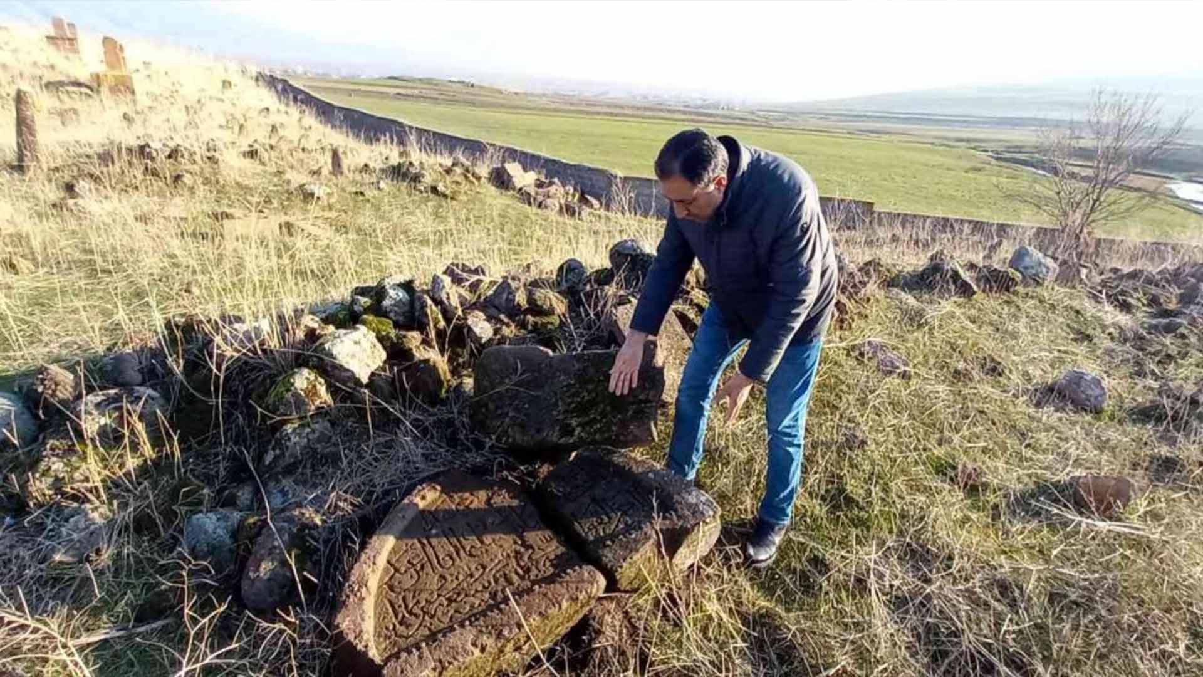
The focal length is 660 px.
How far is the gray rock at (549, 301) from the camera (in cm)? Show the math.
Endpoints: (526, 300), (566, 302)
Actual size ≈ 29.0 cm
Size in the image = √((566 - 526)² + (302 - 300)²) = 40 px
Distance from the camera = focal length · actual size / size in the image = 660 · 29.0 / 40 = 478.5 cm
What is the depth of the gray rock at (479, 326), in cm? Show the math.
Endpoints: (477, 309), (477, 347)
Actual size ≈ 24.8 cm
Size in the image = 347 - 309 = 38 px
Distance from the camera = focal length · actual size / size in the image = 660 · 24.8 / 38 = 430.7 cm
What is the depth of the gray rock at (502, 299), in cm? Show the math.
Endpoints: (489, 293), (522, 312)
Actual size ≈ 28.0 cm
Size in the image = √((522 - 489)² + (312 - 293)²) = 38 px
Distance from the camera = focal length · actual size / size in the image = 660 · 28.0 / 38 = 486.3 cm
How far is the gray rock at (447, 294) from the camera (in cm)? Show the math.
Endpoints: (433, 275), (459, 316)
Actual size ≈ 33.1 cm
Size in the image = √((459 - 433)² + (316 - 275)²) = 49 px
Distance from the camera = focal length · actual size / size in the image = 660 · 33.1 / 49 = 445.8 cm
